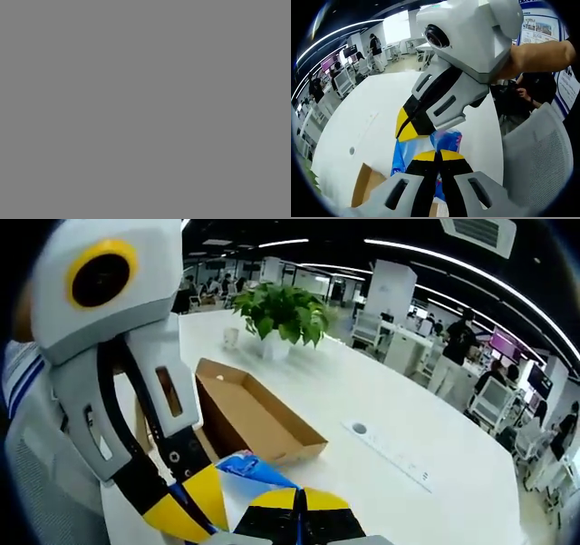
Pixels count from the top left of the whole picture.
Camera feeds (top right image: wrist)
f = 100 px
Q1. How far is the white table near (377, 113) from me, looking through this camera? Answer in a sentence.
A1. I'd estimate 420 millimeters.

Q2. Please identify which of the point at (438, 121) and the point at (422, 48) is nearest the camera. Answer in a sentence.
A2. The point at (438, 121) is closer.

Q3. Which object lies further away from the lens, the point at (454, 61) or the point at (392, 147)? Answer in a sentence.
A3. That would be the point at (392, 147).

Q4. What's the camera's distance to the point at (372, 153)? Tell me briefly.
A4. Looks like 271 millimeters.

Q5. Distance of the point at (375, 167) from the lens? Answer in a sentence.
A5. That's 234 millimeters.

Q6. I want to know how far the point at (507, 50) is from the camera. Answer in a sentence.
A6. It's 46 millimeters away.

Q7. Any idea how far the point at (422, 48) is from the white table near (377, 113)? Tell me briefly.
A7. Somewhere around 1914 millimeters.

